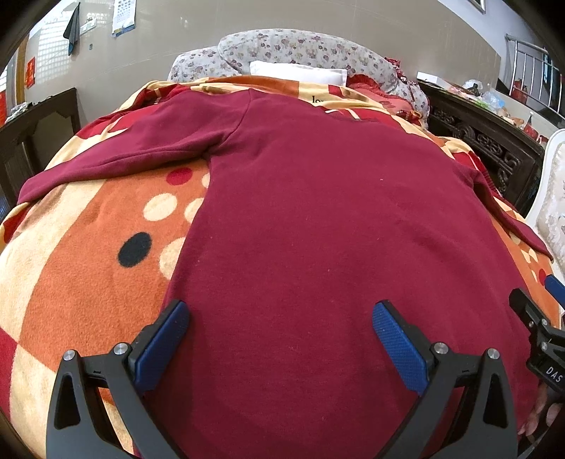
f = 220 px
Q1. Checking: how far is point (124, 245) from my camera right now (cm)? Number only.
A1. 13.3

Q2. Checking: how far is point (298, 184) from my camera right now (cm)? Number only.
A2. 19.5

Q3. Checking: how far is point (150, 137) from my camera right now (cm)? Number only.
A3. 21.2

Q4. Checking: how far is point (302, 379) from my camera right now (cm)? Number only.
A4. 8.7

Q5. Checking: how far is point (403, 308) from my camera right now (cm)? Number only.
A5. 11.7

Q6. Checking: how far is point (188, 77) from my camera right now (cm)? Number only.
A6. 68.3

